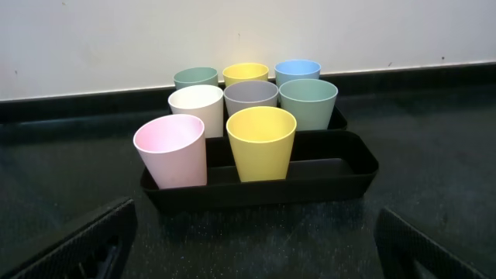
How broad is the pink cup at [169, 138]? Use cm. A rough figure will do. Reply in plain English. Side to side, the width of the pink cup at [169, 138] is about 7 cm.
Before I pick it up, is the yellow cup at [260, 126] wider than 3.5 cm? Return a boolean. true
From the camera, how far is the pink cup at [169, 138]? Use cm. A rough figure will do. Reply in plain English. Seen from the camera, the pink cup at [169, 138] lies at a depth of 32 cm.
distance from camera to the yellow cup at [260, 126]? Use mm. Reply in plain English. The depth of the yellow cup at [260, 126] is 317 mm.
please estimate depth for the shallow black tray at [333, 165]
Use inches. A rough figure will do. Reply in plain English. In camera coordinates, the shallow black tray at [333, 165] has a depth of 14 in.
